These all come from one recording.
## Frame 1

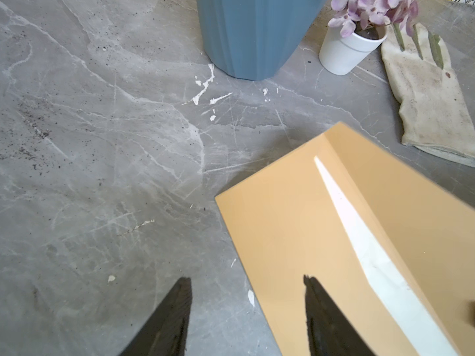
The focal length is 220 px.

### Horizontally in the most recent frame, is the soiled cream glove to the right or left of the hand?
right

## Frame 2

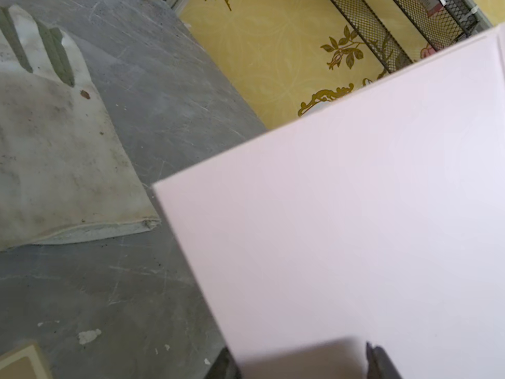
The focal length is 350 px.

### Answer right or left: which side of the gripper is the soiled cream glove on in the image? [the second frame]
left

